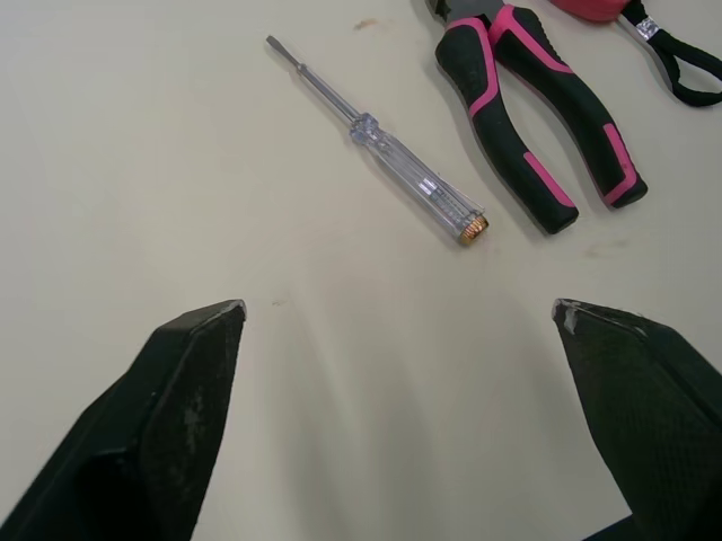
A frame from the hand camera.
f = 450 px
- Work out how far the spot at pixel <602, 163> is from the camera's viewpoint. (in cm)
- 17.4 centimetres
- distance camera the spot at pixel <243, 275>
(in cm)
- 17.0 centimetres
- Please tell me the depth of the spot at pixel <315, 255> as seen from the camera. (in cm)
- 17.3 centimetres
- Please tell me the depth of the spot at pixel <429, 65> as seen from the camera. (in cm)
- 19.7 centimetres
